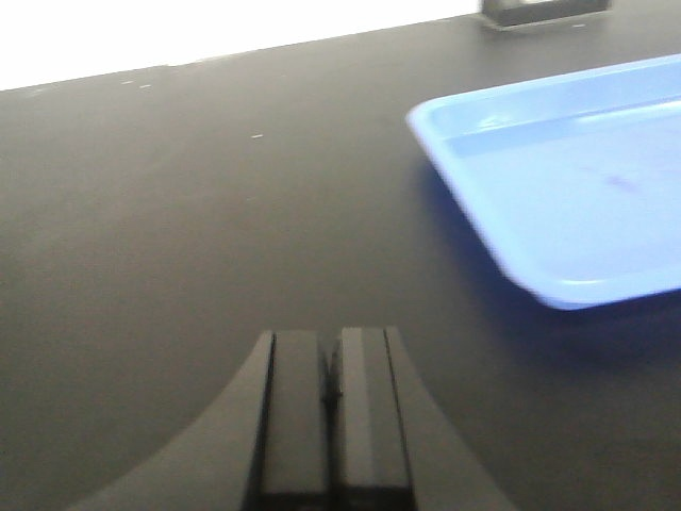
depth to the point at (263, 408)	3.3in.
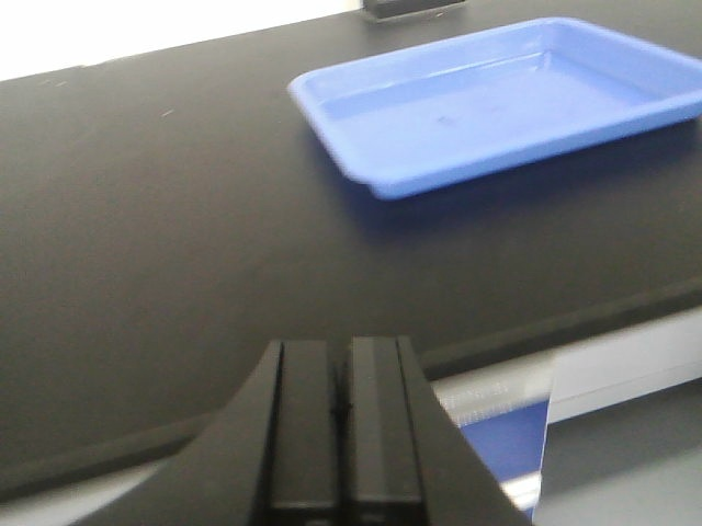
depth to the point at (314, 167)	18.4in.
